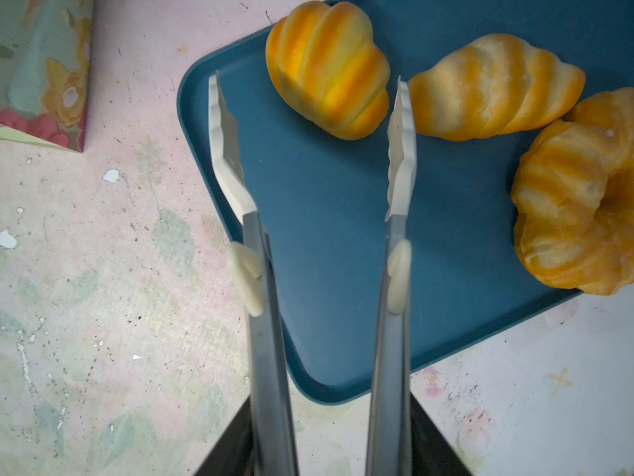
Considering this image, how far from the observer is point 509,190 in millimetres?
217

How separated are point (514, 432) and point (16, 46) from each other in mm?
445

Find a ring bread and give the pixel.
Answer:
[606,189]

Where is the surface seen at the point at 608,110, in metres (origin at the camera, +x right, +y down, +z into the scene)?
(0.199, -0.082, 0.179)

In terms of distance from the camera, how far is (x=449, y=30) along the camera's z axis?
20.9 cm

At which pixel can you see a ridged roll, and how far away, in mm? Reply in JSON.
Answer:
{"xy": [327, 70], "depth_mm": 162}

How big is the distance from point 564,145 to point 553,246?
66mm

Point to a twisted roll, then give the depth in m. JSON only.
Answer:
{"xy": [495, 86], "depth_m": 0.176}

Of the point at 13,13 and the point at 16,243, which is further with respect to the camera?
the point at 16,243

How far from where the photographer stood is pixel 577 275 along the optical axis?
0.190 meters

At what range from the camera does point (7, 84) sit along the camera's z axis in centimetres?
15.7

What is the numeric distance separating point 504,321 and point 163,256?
0.949 feet

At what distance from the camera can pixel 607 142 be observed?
0.176 m

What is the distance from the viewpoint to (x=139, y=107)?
21.2 centimetres

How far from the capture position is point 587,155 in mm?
176

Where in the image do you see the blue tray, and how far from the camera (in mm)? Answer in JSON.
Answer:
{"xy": [330, 247], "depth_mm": 217}

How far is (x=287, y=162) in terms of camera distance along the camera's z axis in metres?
0.213

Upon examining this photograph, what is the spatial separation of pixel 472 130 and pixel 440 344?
161 mm

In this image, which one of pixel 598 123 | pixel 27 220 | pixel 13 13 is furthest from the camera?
pixel 27 220

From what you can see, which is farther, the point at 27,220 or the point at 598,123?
the point at 27,220

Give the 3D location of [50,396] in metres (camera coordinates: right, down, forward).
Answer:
(-0.220, 0.122, 0.223)
